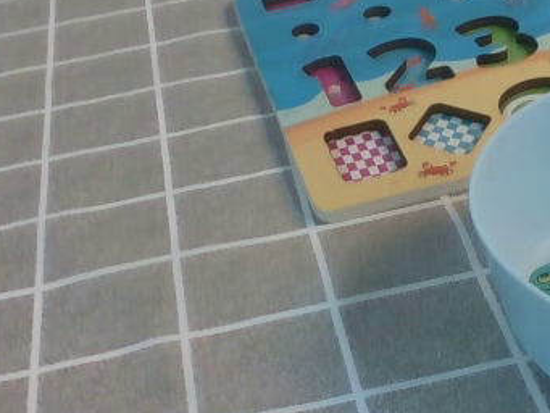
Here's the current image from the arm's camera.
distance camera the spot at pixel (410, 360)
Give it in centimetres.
Approximately 28.4 cm.
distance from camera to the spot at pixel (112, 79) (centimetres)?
Approximately 44.4 cm.
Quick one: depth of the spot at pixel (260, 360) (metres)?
Approximately 0.295 m.
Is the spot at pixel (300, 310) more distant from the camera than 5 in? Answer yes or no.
Yes.
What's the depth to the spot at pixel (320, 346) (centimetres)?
Approximately 29.5 cm.
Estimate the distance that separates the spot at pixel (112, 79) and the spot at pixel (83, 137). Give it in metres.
Approximately 0.043 m.
